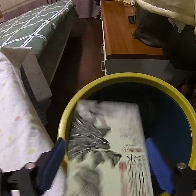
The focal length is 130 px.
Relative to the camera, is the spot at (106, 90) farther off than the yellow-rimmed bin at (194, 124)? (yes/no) Yes
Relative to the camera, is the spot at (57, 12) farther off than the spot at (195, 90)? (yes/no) Yes
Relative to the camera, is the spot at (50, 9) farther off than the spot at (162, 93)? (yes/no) Yes
